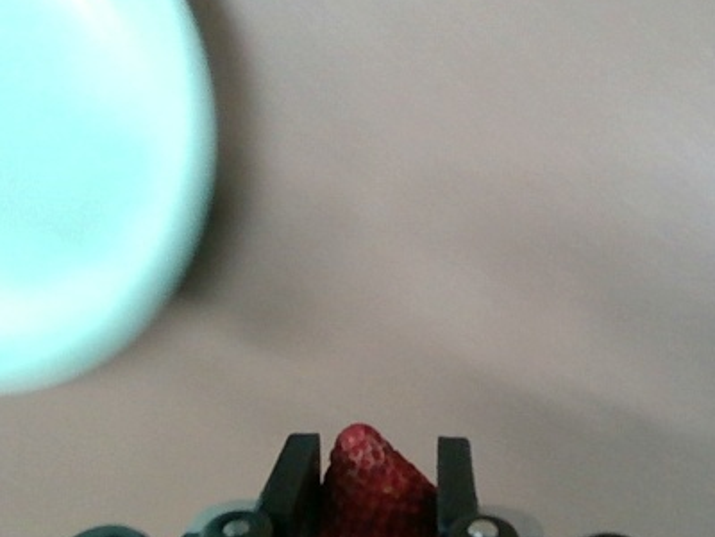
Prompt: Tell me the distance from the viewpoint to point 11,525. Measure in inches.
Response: 12.2 inches

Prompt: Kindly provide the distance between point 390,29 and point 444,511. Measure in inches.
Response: 6.4 inches

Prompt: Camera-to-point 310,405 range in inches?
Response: 10.7 inches

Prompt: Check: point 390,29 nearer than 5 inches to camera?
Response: no

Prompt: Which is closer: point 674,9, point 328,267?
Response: point 674,9

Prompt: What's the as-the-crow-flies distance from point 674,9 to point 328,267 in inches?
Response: 5.8 inches

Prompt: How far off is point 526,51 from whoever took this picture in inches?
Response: 8.9 inches

